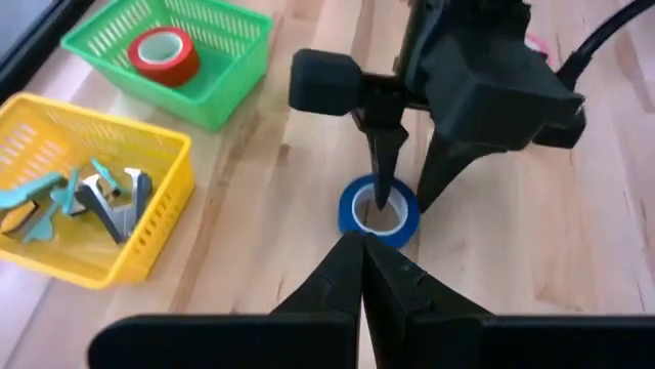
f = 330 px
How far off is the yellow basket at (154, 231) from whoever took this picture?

23.6 cm

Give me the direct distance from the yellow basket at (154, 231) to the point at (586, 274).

32.7 cm

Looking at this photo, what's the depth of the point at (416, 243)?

26.5 cm

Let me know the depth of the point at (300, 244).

26.5 cm

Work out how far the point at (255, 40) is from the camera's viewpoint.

29.4 cm

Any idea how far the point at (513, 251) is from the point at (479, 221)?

3.4 cm

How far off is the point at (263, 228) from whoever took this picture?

27.1 cm

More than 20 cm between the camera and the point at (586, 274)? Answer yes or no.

yes

